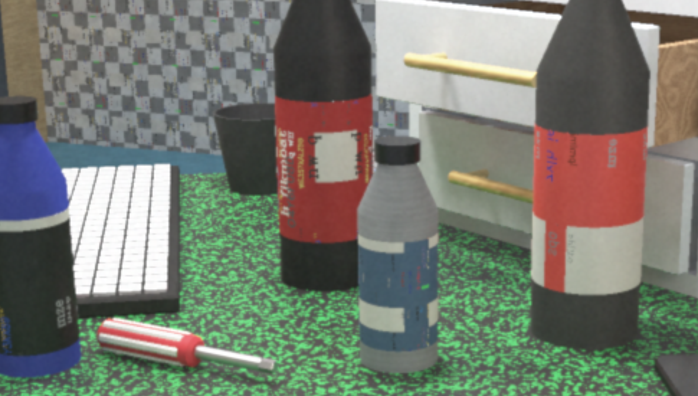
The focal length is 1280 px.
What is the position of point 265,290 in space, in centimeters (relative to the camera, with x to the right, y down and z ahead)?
(-6.6, 7.3, 100.7)

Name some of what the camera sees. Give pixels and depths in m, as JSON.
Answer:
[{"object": "bottle", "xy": [590, 151], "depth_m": 0.836}]

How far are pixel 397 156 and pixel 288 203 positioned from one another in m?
0.20

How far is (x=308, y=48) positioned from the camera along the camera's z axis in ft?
3.13

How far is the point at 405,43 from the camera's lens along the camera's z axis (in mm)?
1087

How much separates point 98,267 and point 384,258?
11.69 inches

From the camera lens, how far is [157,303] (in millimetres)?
954

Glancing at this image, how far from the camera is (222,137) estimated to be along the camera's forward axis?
128.8 cm

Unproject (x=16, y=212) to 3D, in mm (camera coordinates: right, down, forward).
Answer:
(-211, 9, 814)

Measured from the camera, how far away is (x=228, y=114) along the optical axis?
1331mm

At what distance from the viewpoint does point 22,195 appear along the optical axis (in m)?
0.81

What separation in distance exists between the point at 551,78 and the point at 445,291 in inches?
8.85

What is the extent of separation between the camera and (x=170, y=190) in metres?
1.26

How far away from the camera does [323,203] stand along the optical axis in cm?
98.3

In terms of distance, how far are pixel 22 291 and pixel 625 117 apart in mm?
407
